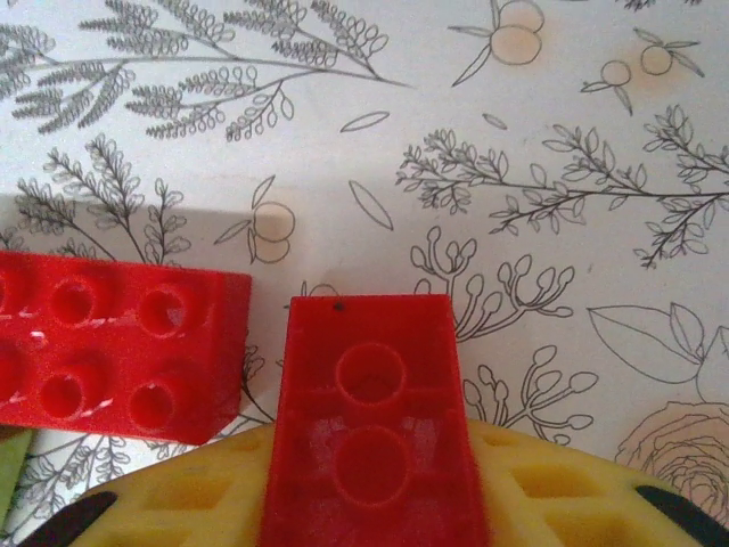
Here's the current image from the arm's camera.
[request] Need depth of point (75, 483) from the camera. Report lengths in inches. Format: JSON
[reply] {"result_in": 3.9}
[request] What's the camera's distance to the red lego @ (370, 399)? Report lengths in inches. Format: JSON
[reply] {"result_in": 3.0}
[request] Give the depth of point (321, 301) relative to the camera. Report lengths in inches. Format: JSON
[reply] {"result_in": 3.3}
